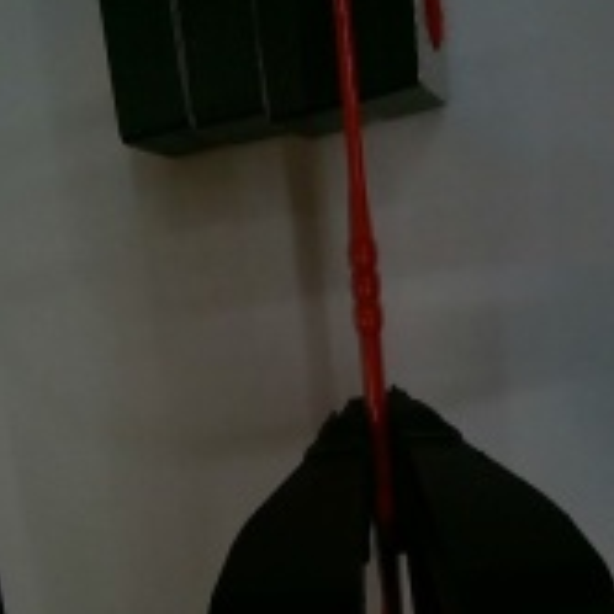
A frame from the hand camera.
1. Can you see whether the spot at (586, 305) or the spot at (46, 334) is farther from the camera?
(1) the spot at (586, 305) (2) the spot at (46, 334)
2
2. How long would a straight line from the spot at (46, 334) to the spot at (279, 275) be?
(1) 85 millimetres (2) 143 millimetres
1
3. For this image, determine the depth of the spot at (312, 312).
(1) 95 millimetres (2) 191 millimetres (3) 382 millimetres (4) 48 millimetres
2
